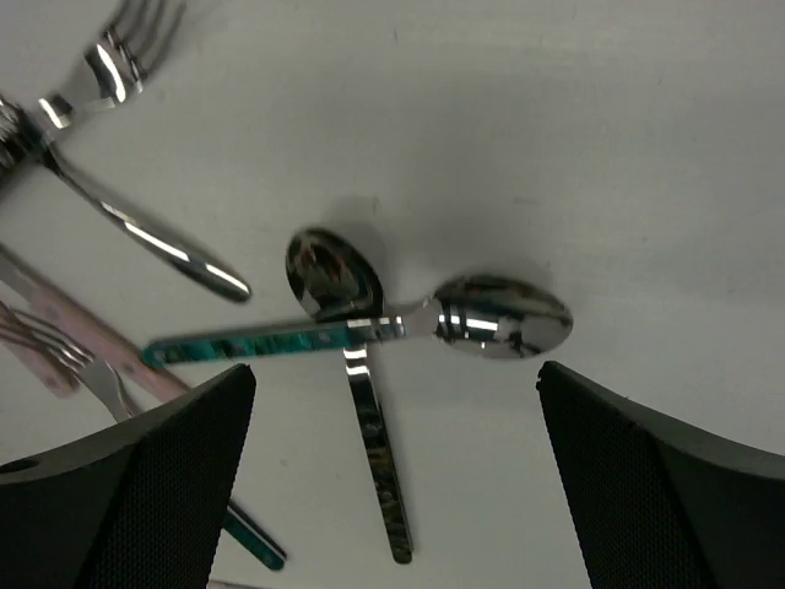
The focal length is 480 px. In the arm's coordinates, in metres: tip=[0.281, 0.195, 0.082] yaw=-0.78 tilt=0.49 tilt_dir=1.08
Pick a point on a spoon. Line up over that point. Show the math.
Spoon: at (334, 282)
Where the gripper would land: (424, 276)
Offset right in the picture: about -0.036 m
Offset up in the picture: about 0.004 m
Picture right, in the arm's axes = (cos(yaw), sin(yaw)) = (cos(-0.78), sin(-0.78)) = (0.711, -0.703)
Picture up, in the arm's axes = (-sin(yaw), cos(yaw)) = (0.703, 0.711)
Move = offset right * picture right + offset up * picture up = -0.036 * (0.711, -0.703) + 0.004 * (0.703, 0.711) = (-0.023, 0.028) m
Target = tip + move = (0.281, 0.195) + (-0.023, 0.028) = (0.258, 0.223) m
Length of the move = sqrt((-0.023)^2 + 0.028^2) = 0.036 m
Lined up before moving (within 0.02 m)? 0.036 >= 0.02, so no
